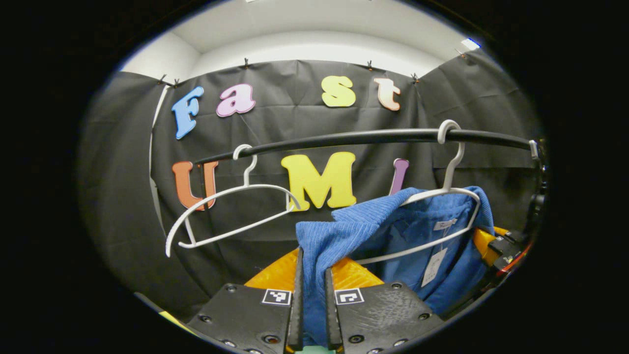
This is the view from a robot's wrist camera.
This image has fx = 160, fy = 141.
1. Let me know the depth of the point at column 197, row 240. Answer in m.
~0.599 meters
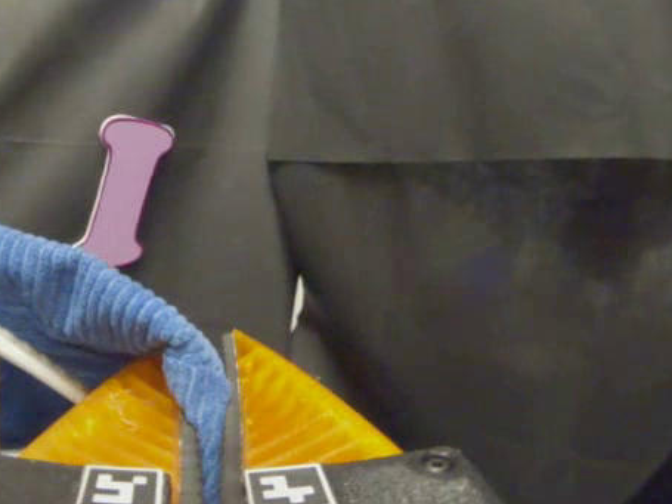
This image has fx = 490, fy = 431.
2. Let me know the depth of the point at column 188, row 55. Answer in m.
~0.684 meters
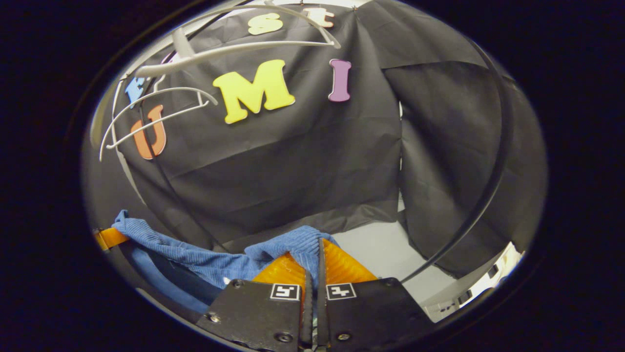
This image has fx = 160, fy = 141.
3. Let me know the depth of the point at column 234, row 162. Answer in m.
~0.778 meters
